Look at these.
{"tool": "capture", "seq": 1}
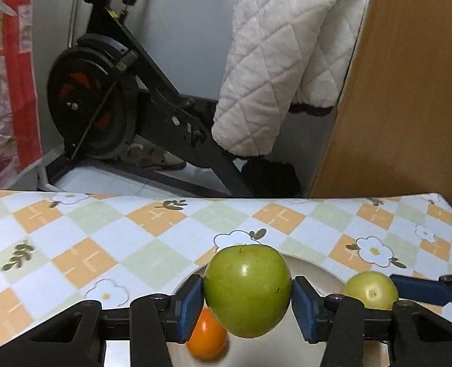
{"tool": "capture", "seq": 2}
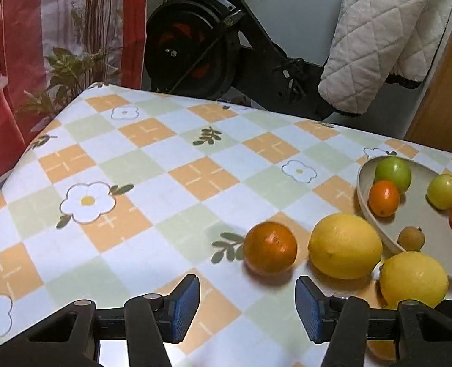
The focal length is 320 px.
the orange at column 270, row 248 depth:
23.1 cm
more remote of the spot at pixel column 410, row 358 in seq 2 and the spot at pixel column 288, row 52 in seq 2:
the spot at pixel column 288, row 52 in seq 2
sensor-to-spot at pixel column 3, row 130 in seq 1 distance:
76.3 cm
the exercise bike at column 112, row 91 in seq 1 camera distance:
103.2 cm
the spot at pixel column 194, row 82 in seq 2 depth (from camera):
126.5 cm
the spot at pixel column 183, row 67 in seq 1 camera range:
122.4 cm
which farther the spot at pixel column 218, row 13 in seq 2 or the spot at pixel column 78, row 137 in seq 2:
the spot at pixel column 218, row 13 in seq 2
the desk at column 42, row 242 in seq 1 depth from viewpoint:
31.5 cm
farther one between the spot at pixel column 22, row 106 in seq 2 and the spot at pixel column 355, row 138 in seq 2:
the spot at pixel column 22, row 106 in seq 2
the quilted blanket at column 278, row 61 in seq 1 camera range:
64.2 cm
